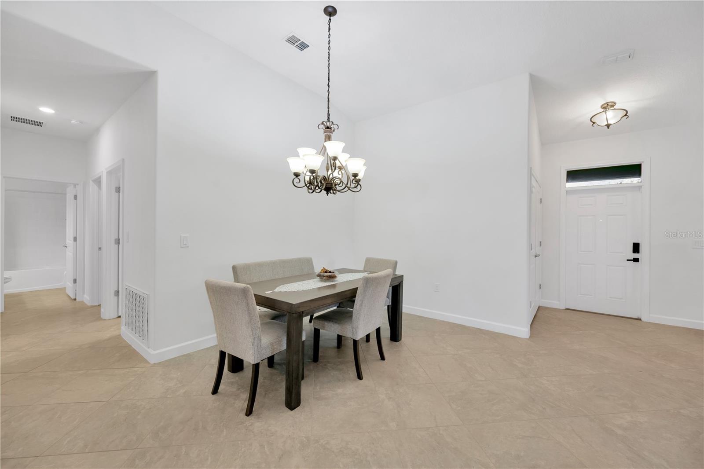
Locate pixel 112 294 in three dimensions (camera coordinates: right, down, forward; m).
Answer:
(-3.09, 0.77, 3.58)

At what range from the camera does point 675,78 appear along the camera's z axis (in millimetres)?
2994

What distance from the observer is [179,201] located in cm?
258

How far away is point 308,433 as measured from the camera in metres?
1.63

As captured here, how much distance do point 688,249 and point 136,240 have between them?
22.4 ft

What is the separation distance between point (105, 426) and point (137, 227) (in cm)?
173

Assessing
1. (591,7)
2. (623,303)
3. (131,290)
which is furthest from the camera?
(623,303)

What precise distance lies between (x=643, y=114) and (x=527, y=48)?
2350 mm

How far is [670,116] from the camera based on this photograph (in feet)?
12.1

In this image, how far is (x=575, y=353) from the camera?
9.16 ft

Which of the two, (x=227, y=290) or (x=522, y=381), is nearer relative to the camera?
(x=227, y=290)

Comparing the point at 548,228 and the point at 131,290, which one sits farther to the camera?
the point at 548,228

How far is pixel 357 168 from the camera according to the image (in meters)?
2.51

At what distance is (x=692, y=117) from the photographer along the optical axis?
3.69 m

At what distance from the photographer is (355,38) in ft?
8.84

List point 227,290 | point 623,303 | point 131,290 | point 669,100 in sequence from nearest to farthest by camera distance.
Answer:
1. point 227,290
2. point 131,290
3. point 669,100
4. point 623,303

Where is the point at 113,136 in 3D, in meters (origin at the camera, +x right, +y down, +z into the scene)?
(-2.84, -1.17, 3.30)

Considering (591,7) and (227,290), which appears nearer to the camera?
(227,290)

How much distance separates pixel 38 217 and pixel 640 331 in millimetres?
11061

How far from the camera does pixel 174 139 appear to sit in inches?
101

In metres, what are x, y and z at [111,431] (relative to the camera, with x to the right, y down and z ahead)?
(-1.40, 1.15, 1.62)

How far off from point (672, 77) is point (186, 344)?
225 inches

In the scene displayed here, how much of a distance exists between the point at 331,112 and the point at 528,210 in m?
2.96
